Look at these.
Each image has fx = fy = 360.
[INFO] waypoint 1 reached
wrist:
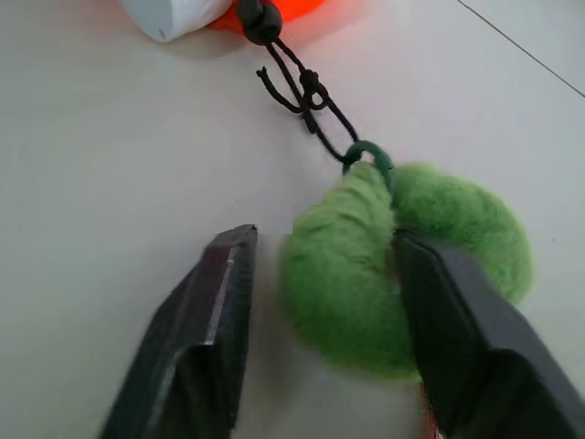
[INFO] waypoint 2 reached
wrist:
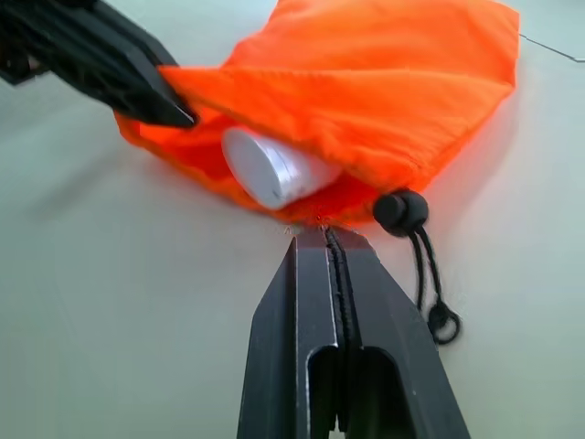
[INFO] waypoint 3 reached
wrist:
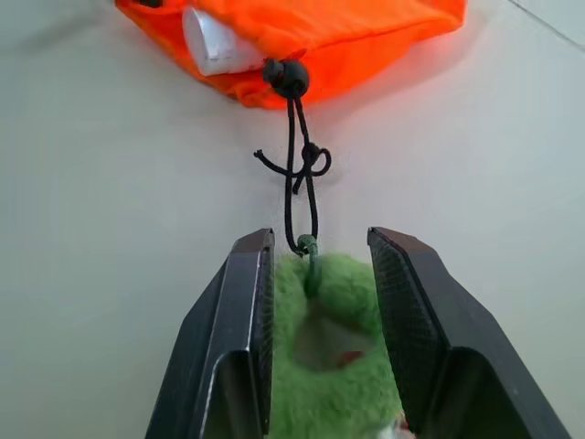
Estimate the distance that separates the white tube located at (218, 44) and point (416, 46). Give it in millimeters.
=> Approximately 125 mm.
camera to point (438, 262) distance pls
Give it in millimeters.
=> Around 73 mm.
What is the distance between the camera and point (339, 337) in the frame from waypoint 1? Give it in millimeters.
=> Around 81 mm.
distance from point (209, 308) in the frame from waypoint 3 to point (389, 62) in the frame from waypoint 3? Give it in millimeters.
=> Somewhere around 185 mm.
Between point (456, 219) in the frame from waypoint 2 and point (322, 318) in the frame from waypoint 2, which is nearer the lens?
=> The closer one is point (322, 318) in the frame from waypoint 2.
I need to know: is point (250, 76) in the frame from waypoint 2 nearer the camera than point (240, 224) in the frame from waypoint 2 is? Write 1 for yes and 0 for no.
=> 1
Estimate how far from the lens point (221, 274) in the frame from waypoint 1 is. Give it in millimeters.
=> It's about 71 mm away.
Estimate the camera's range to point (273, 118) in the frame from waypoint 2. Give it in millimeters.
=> Maybe 129 mm.
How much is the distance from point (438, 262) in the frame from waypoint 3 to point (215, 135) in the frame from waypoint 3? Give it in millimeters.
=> Straight line: 121 mm.
